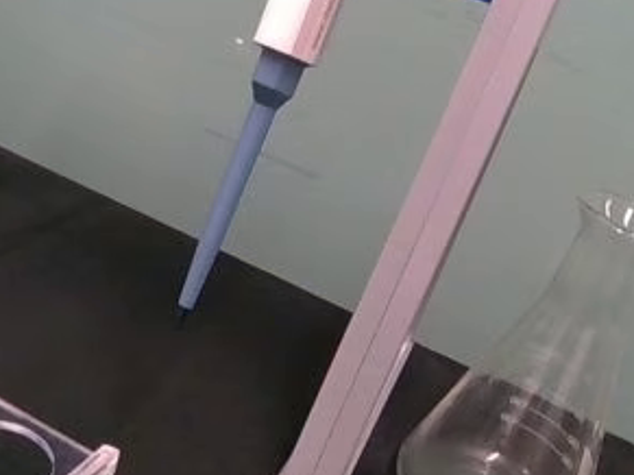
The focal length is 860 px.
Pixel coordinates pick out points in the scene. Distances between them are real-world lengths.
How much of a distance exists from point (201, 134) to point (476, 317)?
30.5 cm

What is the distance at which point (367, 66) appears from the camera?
0.735 m

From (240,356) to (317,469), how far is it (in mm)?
113

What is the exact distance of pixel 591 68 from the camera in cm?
68.0

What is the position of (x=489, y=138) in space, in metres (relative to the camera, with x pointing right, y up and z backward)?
(0.061, 0.035, -0.306)

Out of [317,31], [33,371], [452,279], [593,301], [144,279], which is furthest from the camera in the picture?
[452,279]

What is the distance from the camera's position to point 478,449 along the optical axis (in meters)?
0.339

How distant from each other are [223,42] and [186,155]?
0.378ft

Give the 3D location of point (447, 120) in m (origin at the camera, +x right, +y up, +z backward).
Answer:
(0.047, 0.042, -0.308)

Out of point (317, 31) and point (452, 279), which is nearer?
point (317, 31)

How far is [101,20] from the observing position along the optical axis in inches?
31.75

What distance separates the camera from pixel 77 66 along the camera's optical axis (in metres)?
0.830

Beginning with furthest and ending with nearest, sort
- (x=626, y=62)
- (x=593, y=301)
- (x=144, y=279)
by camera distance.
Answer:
(x=626, y=62)
(x=144, y=279)
(x=593, y=301)

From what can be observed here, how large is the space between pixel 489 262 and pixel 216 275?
335 millimetres

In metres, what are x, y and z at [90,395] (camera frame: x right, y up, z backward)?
(-0.097, -0.068, -0.367)

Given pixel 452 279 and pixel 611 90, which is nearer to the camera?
pixel 611 90

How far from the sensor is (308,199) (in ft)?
2.601

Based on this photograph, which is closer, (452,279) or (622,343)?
(622,343)

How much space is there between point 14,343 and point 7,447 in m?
0.072

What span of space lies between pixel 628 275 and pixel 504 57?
0.306 feet

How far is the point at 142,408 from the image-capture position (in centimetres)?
37.1

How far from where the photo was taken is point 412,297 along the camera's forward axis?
316 mm

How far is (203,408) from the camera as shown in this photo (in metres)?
0.384
